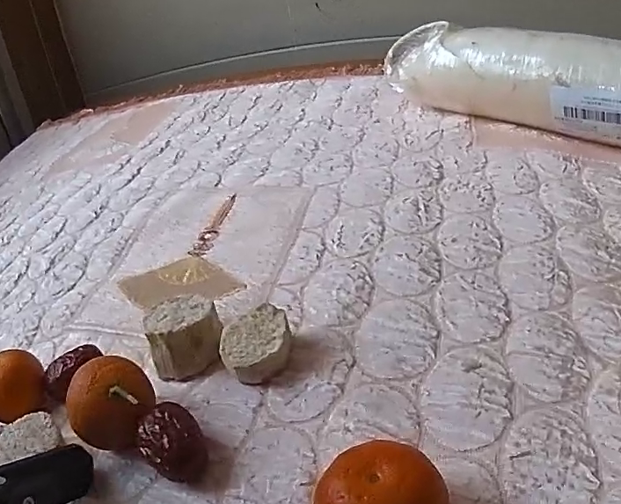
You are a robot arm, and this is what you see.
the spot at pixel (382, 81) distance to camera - 47.0 centimetres
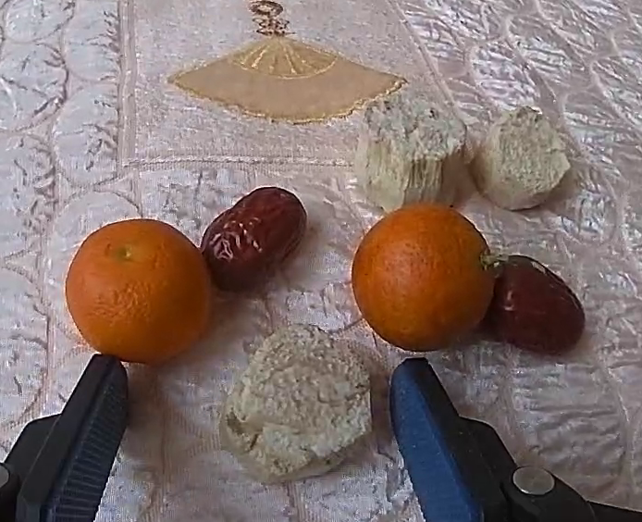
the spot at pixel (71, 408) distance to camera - 9.4 centimetres
